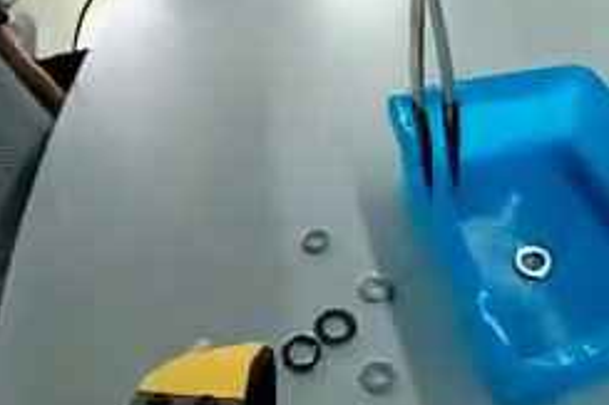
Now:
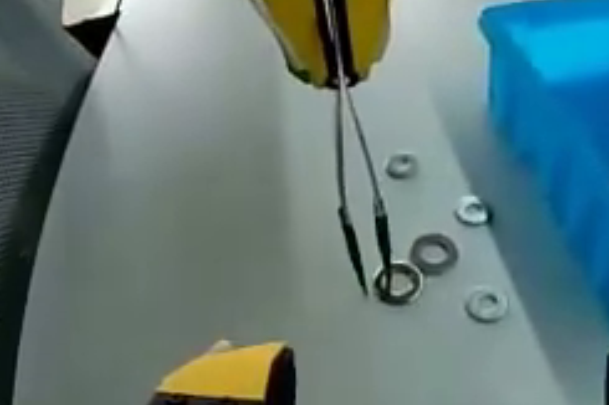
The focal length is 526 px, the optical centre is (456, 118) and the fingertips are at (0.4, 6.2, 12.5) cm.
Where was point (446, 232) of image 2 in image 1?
[348, 307]
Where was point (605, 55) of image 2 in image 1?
[520, 133]
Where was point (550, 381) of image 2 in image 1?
out of view
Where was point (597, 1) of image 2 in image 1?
[511, 80]
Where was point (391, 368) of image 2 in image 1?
out of view
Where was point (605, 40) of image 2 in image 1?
[519, 119]
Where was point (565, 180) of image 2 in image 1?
[458, 263]
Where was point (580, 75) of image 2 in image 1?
[494, 153]
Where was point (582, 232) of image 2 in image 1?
[470, 313]
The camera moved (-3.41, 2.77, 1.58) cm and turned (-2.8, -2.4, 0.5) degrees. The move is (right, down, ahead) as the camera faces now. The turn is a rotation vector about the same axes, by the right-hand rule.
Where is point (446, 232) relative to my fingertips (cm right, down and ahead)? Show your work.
Match in image 1: (348, 307)
Lens distortion: too large to triangulate
Estimated depth ~ 21.7 cm
Right of the camera = (x - centre x) * depth / focal length = (446 - 456) * 21.7 / 526 = -0.4 cm
Down from the camera = (y - centre y) * depth / focal length = (232 - 118) * 21.7 / 526 = 4.7 cm
Offset = (right, down, depth) - fingertips = (-0.4, 4.7, 21.7) - (0.4, 6.2, 12.5) = (-0.8, -1.5, 9.2) cm
Between the fingers? no
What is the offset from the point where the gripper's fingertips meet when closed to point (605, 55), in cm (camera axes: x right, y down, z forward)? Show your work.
Match in image 1: (520, 133)
Lens distortion: too large to triangulate
Estimated depth ~ 29.3 cm
Right of the camera ~ 8.6 cm
Down from the camera ~ -3.6 cm
Offset = (right, down, depth) - fingertips = (8.6, -3.6, 29.3) - (0.4, 6.2, 12.5) = (8.2, -9.8, 16.8) cm
Between the fingers? no
